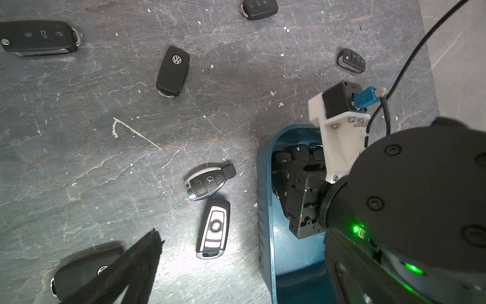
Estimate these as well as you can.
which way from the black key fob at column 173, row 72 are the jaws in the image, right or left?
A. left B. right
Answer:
B
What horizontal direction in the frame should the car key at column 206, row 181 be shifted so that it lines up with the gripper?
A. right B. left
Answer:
A
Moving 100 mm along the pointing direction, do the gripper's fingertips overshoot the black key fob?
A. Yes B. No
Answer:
B
